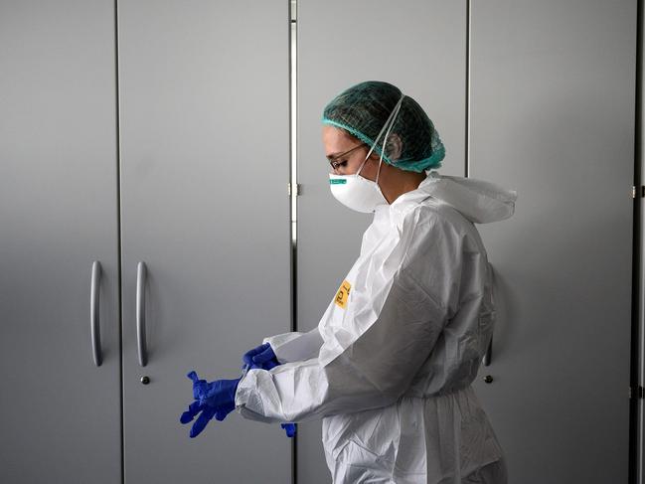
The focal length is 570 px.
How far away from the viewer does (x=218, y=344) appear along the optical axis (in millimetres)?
1833

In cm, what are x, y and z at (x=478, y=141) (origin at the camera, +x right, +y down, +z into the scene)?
(49, -32, 178)

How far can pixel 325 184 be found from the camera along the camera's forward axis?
181 cm

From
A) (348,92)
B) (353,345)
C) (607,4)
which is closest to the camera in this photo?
(353,345)

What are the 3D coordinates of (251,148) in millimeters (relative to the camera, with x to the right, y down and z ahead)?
(-226, -299, 1809)

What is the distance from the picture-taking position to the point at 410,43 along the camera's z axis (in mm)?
1777

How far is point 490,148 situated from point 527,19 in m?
0.41

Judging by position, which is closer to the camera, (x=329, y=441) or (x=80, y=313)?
(x=329, y=441)

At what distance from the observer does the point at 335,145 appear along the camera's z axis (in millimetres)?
1304

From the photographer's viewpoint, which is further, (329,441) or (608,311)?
(608,311)

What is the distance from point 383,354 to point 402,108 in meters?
0.55

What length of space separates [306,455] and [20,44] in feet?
5.29

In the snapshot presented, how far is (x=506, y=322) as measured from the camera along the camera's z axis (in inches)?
70.7

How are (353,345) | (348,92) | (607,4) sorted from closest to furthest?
(353,345)
(348,92)
(607,4)

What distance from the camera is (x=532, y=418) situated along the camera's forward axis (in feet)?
5.97

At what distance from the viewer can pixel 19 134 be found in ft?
5.93

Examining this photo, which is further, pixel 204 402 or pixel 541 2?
pixel 541 2

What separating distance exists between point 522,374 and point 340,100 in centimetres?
109

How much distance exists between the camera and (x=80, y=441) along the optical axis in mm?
1851

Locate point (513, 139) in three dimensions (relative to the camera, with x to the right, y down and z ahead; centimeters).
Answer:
(60, -32, 177)

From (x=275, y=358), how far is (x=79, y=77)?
1117 mm

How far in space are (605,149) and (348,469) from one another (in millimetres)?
1278

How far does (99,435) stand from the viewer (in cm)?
185
